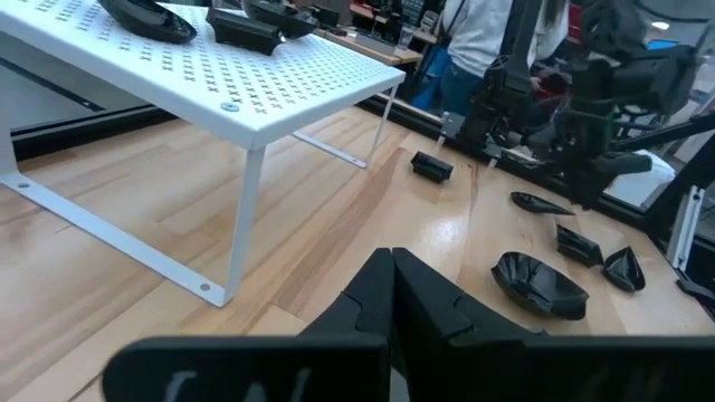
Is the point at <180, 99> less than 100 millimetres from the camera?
nope

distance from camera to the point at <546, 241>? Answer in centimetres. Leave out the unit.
51.3

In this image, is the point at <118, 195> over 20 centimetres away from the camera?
yep

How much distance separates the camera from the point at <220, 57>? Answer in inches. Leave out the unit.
10.5

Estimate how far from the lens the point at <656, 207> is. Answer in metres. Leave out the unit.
0.677

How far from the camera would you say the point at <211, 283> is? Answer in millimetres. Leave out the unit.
268

